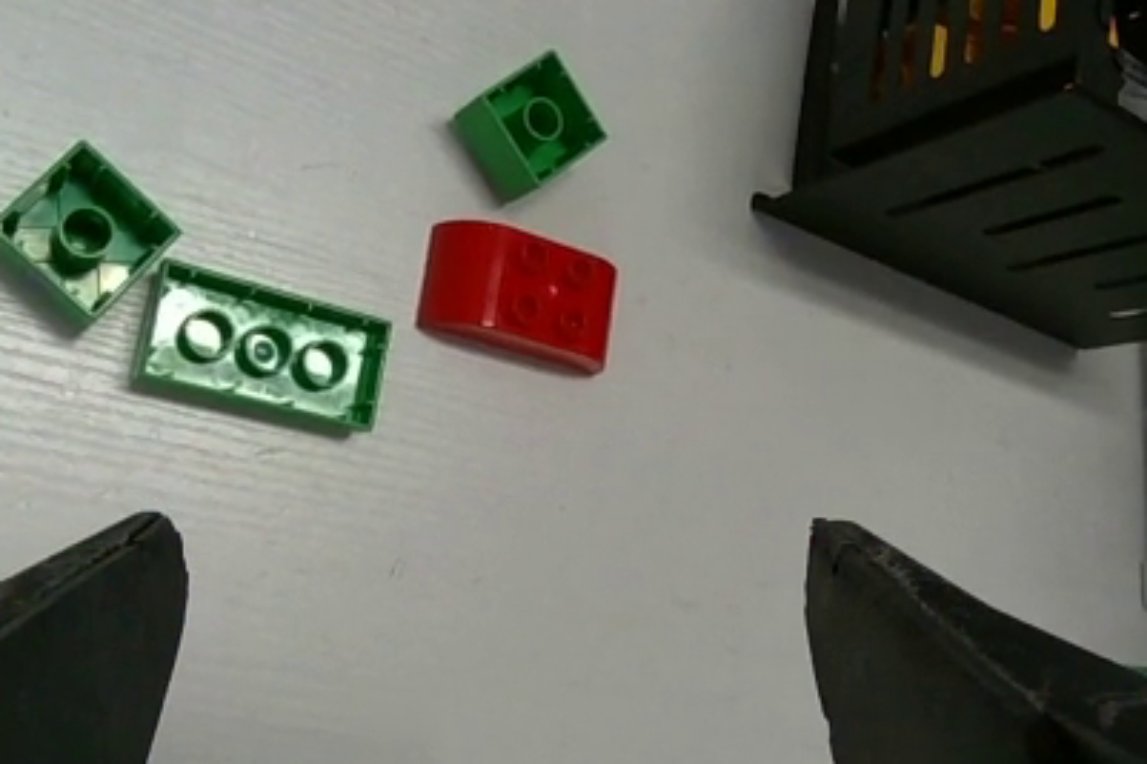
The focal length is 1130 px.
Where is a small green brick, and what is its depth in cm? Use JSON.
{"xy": [530, 127], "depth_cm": 34.7}
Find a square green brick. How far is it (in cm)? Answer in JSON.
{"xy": [78, 233], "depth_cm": 27.8}
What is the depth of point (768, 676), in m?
0.384
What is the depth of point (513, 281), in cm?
32.7
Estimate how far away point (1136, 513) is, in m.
0.494
